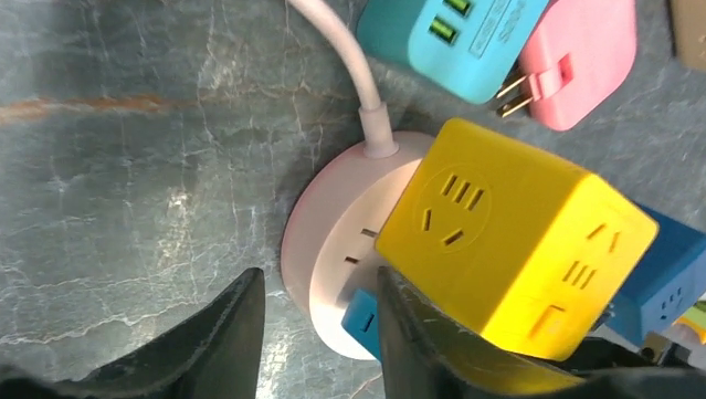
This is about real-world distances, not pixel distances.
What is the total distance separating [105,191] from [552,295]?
147 mm

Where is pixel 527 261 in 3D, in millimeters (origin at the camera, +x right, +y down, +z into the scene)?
(49, 17, 136)

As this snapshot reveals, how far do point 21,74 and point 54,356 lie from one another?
10.4 centimetres

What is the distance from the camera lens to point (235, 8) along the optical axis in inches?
5.93

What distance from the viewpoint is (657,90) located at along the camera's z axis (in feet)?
0.951

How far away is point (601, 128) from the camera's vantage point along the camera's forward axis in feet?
0.914

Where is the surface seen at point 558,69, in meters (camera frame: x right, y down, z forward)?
(0.090, -0.057, 0.217)

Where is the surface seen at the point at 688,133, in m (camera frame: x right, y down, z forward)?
(0.222, -0.044, 0.330)

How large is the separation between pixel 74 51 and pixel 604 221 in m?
0.163

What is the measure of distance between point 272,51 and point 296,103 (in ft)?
0.069

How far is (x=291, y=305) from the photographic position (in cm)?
21.8

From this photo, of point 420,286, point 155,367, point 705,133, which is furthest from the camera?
point 705,133

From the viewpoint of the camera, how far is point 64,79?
13.5 centimetres

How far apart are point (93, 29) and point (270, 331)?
0.144 metres

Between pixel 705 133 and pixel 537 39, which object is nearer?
pixel 537 39

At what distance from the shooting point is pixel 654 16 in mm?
257

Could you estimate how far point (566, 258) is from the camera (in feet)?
0.473

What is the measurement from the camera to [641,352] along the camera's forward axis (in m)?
0.209

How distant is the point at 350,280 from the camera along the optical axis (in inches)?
7.23

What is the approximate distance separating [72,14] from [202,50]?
3.7 cm

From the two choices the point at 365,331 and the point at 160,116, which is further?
the point at 365,331

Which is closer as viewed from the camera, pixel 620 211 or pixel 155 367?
pixel 155 367

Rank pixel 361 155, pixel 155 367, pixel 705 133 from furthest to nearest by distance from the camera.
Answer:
pixel 705 133, pixel 361 155, pixel 155 367
